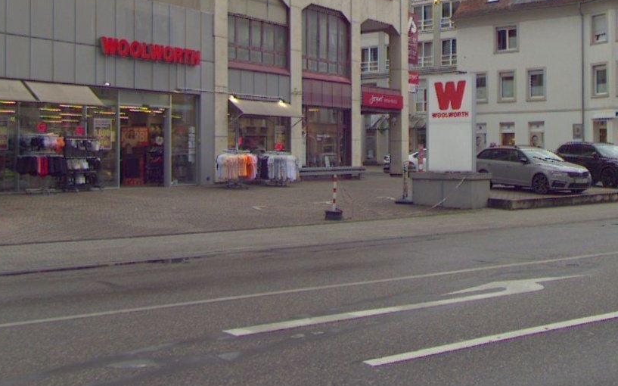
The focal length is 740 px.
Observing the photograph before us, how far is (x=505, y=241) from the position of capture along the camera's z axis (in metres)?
12.1

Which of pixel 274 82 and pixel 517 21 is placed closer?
pixel 274 82

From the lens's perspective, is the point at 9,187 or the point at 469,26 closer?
the point at 9,187

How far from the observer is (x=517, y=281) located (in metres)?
8.07

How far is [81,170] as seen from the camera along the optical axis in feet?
69.3

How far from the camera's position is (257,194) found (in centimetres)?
2104

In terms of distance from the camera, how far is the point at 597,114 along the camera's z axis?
50.4 m

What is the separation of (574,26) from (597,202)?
32.4 m

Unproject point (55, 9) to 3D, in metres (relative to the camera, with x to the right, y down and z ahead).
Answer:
(-7.07, -4.90, 20.32)

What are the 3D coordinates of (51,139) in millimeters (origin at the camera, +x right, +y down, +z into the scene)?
(-6760, -1344, 19378)

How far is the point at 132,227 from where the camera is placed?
14311 mm

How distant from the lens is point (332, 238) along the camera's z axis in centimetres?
1318

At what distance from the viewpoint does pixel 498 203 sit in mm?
19912

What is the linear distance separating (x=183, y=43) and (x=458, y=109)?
927 cm

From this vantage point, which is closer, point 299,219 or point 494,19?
point 299,219

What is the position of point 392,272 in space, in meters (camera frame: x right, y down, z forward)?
(1.00, 0.90, 8.94)

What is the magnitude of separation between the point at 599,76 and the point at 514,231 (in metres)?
39.0

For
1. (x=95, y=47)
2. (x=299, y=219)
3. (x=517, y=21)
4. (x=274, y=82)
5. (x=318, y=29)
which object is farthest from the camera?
(x=517, y=21)

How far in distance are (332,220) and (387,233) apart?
2250mm

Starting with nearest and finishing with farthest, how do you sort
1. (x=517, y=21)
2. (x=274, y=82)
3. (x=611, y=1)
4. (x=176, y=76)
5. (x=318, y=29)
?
1. (x=176, y=76)
2. (x=274, y=82)
3. (x=318, y=29)
4. (x=611, y=1)
5. (x=517, y=21)

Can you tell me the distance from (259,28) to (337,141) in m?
6.92

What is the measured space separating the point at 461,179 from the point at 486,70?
117 ft

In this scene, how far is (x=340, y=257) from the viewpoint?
1058 cm
